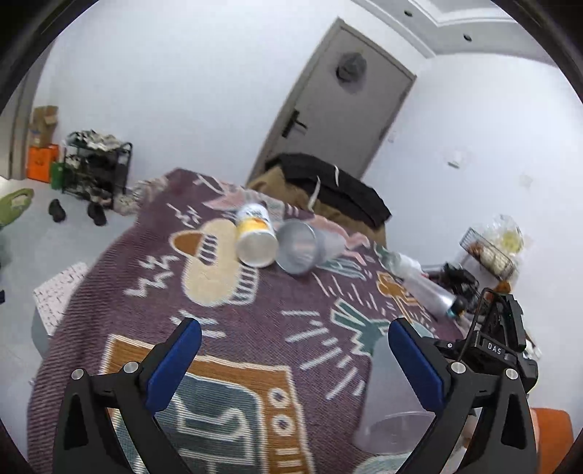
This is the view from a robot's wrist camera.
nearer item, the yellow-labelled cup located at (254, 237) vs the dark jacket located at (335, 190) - the yellow-labelled cup
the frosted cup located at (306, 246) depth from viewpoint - 35 centimeters
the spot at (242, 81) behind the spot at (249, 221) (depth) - 89 centimeters
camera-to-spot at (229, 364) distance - 19 centimeters
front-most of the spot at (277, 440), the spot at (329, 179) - the spot at (277, 440)
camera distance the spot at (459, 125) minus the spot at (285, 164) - 26 centimeters
